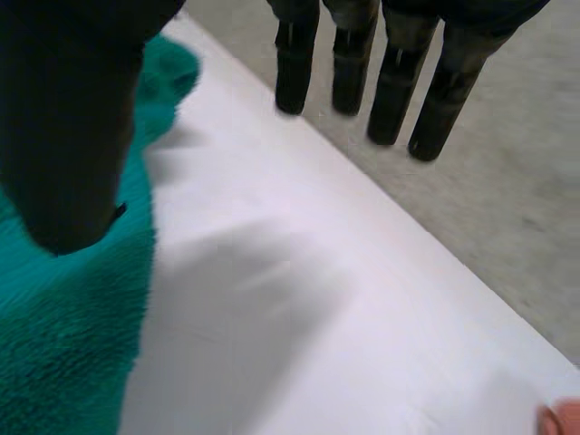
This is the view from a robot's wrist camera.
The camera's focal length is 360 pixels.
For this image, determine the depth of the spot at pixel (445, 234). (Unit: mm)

562 mm from the camera.

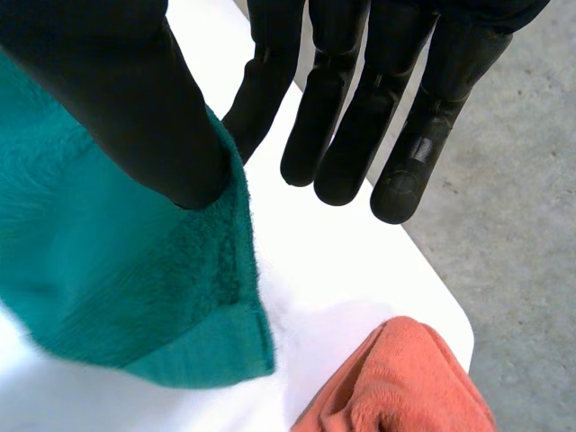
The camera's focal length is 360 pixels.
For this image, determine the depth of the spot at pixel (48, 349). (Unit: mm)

207 mm from the camera.

